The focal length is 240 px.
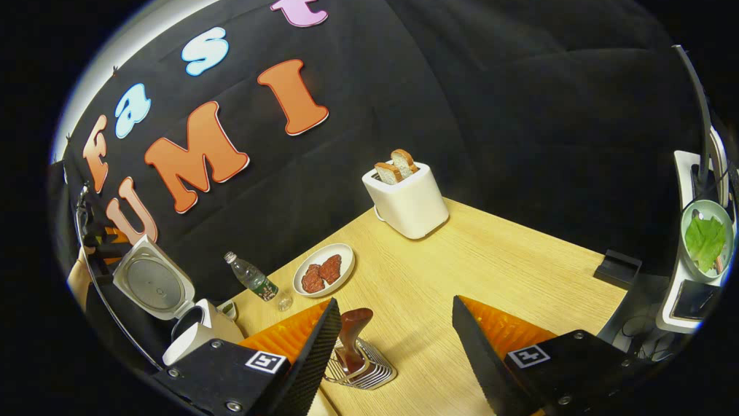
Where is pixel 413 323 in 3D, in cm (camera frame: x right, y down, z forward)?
(6.6, 21.3, 33.2)

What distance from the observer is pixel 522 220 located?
84.0 cm

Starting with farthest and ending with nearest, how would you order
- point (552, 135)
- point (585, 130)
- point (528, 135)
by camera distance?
point (528, 135) > point (552, 135) > point (585, 130)

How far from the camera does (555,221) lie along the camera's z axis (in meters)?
0.690

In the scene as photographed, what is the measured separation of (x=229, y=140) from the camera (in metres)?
0.647

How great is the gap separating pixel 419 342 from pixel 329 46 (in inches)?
38.61

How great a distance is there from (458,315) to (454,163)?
2.967 feet

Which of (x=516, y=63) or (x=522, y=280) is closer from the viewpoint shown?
(x=522, y=280)

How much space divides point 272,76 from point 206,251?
75.2 centimetres

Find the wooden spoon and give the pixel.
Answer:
(353, 339)

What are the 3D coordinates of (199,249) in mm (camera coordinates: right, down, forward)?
(-658, 184, 710)

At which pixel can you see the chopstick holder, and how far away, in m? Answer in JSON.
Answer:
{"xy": [364, 369], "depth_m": 0.210}

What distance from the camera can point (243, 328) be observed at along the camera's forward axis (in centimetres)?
52.7

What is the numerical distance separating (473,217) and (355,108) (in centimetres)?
57.8

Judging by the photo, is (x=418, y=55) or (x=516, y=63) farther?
(x=418, y=55)

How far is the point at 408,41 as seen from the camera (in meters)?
0.695

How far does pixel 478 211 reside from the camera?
0.496 meters

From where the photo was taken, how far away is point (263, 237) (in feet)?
2.586

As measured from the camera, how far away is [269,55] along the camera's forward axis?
587 mm
